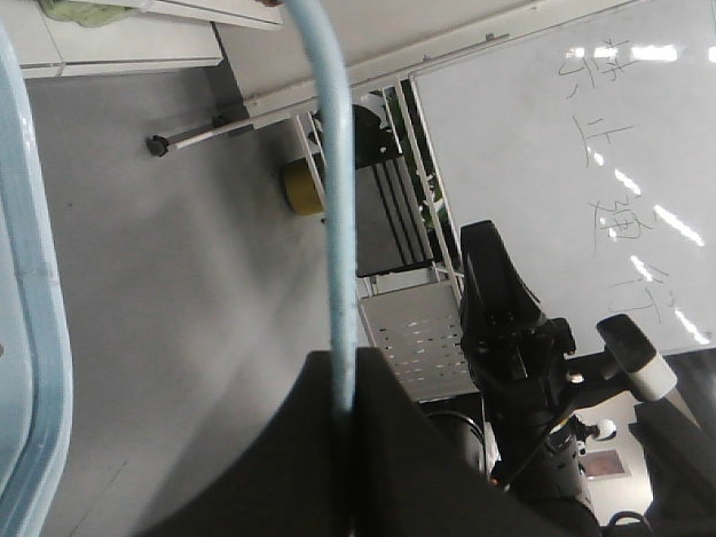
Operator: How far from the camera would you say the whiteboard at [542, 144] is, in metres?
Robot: Approx. 1.79 metres
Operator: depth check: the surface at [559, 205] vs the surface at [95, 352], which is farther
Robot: The surface at [559, 205]
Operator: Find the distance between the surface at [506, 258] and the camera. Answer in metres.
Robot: Approx. 0.38 metres
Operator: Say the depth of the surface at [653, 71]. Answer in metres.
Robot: Approx. 1.65 metres
